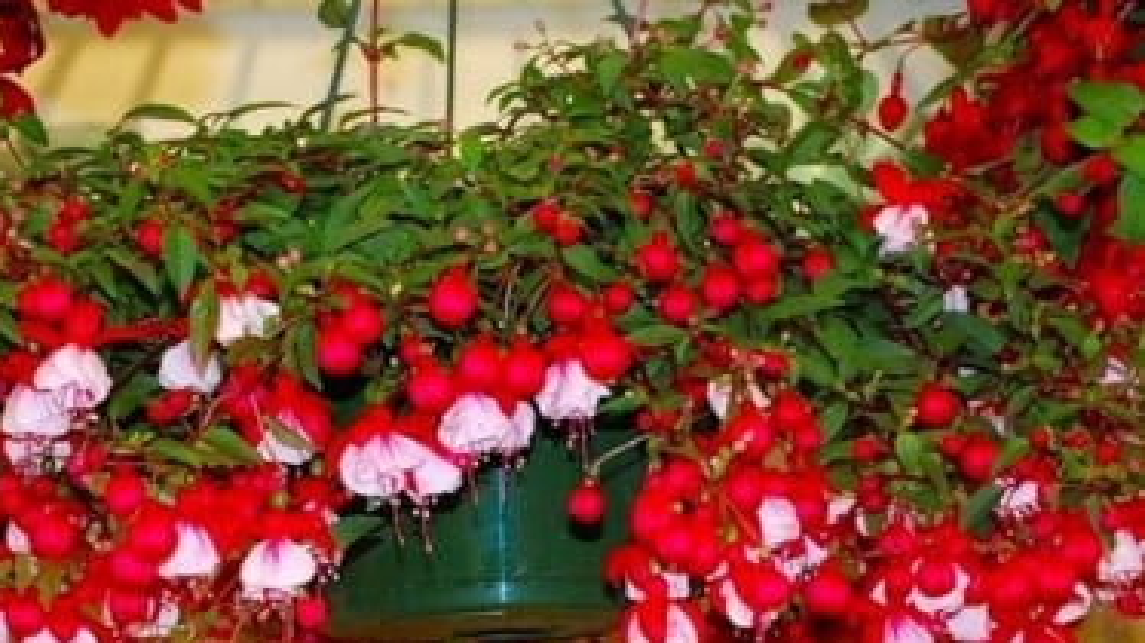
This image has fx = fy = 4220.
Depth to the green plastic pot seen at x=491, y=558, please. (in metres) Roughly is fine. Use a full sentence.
The camera sees the green plastic pot seen at x=491, y=558 at a depth of 2.3 m.
